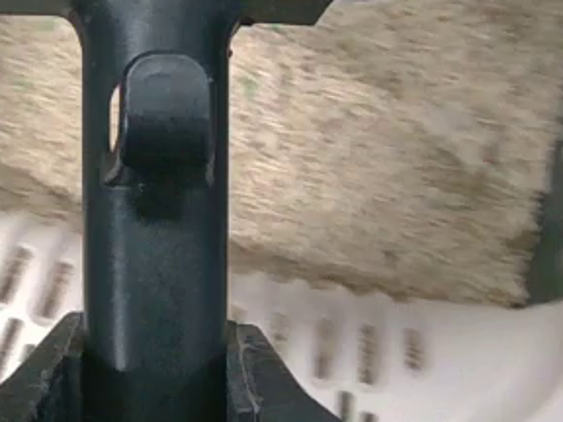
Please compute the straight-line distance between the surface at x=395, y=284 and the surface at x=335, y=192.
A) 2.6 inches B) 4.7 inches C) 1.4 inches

C

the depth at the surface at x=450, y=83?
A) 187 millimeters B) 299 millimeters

B

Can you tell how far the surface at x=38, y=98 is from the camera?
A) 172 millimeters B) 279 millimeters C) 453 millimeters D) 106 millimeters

B

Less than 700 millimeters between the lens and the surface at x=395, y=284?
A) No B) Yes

B

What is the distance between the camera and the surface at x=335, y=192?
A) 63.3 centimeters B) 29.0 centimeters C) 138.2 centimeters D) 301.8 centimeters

B

